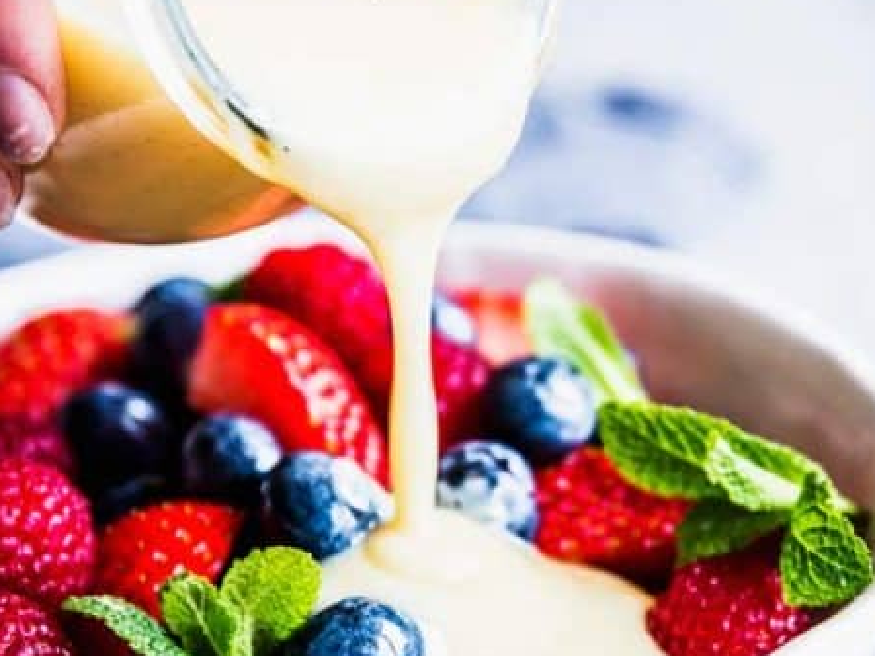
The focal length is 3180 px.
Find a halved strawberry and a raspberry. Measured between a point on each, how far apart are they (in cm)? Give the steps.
Halved strawberry: pixel (284, 383), depth ≈ 39.8 cm
Raspberry: pixel (725, 614), depth ≈ 36.7 cm
Gap in the image plane ≈ 5.9 cm
Depth gap = 39.8 - 36.7 = 3.1 cm
Straight-line distance = √(gap in the image plane² + depth gap²) = √(5.9² + 3.1²) = 6.7 cm
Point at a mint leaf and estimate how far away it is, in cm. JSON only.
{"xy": [151, 643], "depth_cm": 34.6}
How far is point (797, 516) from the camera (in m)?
0.371
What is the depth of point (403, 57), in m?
0.354
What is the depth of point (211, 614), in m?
0.351
